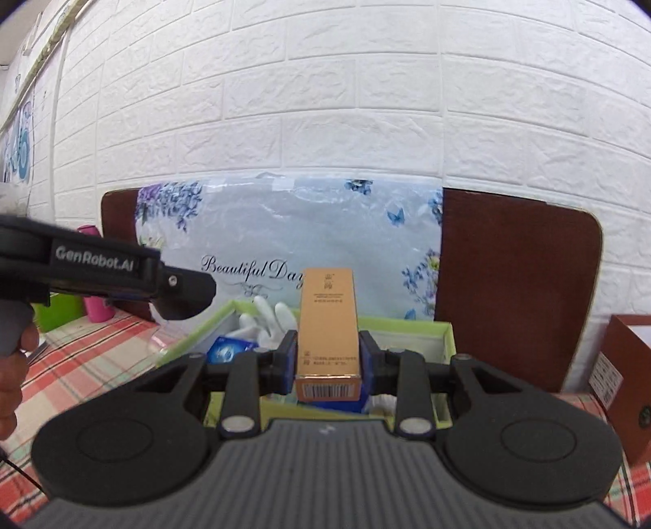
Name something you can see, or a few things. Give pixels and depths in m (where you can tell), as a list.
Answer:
- brown carton (623, 379)
- floral plastic bag (285, 228): 0.364 m
- pink bottle (98, 309): 0.479 m
- brown headboard (513, 285): 0.293 m
- tall gold carton (328, 322): 0.141 m
- green box (411, 326): 0.330 m

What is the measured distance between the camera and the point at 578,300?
0.266 meters

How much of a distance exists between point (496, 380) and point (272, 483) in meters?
0.066

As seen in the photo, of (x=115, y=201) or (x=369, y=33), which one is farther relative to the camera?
(x=115, y=201)

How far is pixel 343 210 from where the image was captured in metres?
0.336

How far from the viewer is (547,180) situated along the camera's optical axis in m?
0.271

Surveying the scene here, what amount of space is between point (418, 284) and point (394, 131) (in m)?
0.177

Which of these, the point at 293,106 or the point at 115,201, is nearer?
the point at 293,106

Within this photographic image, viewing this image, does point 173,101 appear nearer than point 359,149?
No

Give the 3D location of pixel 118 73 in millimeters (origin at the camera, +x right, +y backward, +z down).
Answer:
(-444, -427, -408)

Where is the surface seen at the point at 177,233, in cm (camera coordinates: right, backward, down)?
(-23.1, -42.4, -4.8)

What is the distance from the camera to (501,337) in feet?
1.015

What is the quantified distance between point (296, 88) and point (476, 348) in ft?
1.287

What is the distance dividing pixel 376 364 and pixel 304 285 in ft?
0.236

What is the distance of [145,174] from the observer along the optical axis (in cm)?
45.5

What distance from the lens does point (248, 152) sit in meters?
0.382

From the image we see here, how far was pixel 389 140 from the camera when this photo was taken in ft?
1.058

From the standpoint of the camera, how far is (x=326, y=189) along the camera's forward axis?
338 mm
